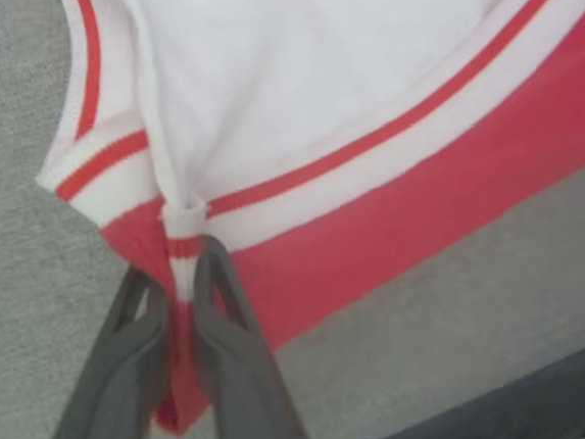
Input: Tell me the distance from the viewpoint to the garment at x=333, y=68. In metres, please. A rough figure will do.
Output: About 0.15 metres from the camera.
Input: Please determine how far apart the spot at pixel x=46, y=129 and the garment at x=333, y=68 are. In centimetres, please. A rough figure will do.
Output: I get 9 centimetres.
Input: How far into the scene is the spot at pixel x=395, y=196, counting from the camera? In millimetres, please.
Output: Estimated at 158 millimetres.
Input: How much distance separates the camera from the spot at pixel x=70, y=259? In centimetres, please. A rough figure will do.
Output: 14 centimetres.
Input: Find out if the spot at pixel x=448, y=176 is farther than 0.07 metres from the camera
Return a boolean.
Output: True
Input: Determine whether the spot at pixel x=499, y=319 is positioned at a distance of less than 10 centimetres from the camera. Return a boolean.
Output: False
